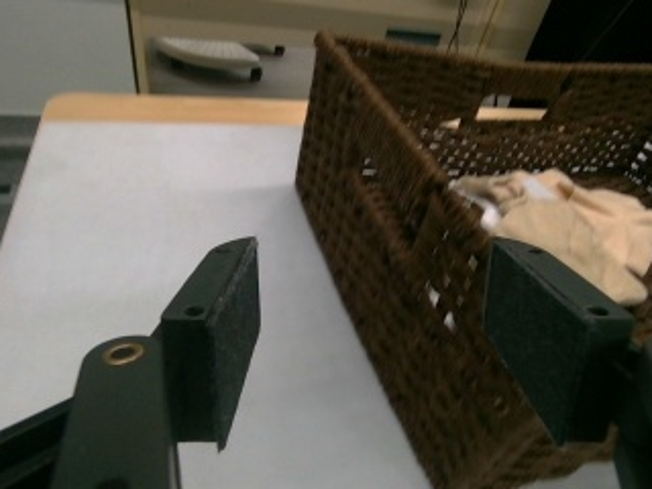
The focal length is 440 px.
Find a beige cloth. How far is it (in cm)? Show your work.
Location: (591, 227)
Edge pixels: (473, 177), (651, 262)
Span in the image = sqrt((651 - 473)^2 + (262 - 177)^2) = 197 px
Actual span: about 15.8 cm
Distance from the camera = focal length * actual span / span in the image = 440 * 15.8 / 197 = 35.3 cm
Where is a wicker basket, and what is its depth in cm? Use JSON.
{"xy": [644, 129], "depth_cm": 44.8}
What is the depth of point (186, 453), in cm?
21.1
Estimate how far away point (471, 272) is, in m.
0.17
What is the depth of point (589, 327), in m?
0.07
